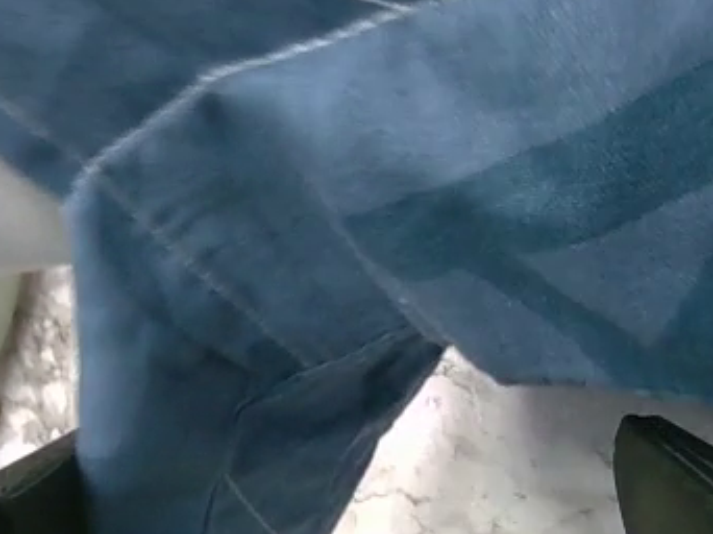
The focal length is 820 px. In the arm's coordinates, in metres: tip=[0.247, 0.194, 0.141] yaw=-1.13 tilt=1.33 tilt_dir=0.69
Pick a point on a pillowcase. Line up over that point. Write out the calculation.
Pillowcase: pixel (228, 453)
Going straight down, the gripper lands at: (370, 432)
Gap right in the picture ≈ -0.003 m
Gap up in the picture ≈ -0.007 m
Picture right, in the arm's axes = (cos(yaw), sin(yaw)) = (cos(-1.13), sin(-1.13)) = (0.427, -0.904)
Picture up, in the arm's axes = (-sin(yaw), cos(yaw)) = (0.904, 0.427)
Move = gap right × picture right + gap up × picture up = -0.003 × (0.427, -0.904) + (-0.007) × (0.904, 0.427) = (-0.008, 0.000) m
Goal = tip + move = (0.247, 0.194) + (-0.008, 0.000) = (0.239, 0.194) m
Length of the move = √((-0.008)² + 0.000²) = 0.008 m
Lined up before moving (within 0.02 m)? 0.008 < 0.02, so yes
